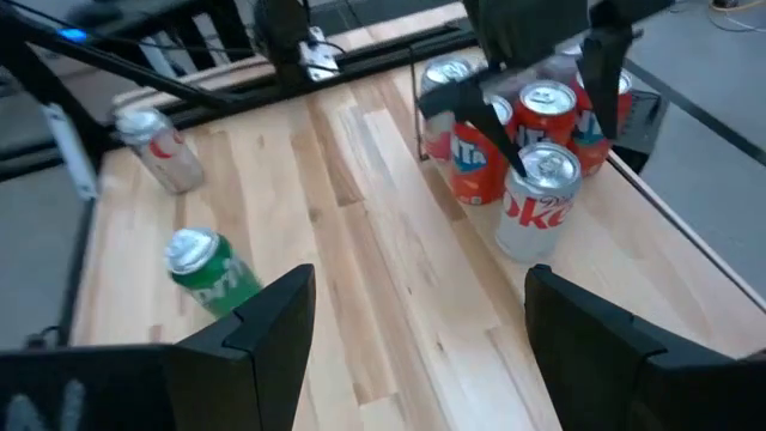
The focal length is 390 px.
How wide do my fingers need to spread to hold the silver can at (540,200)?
6.3 cm
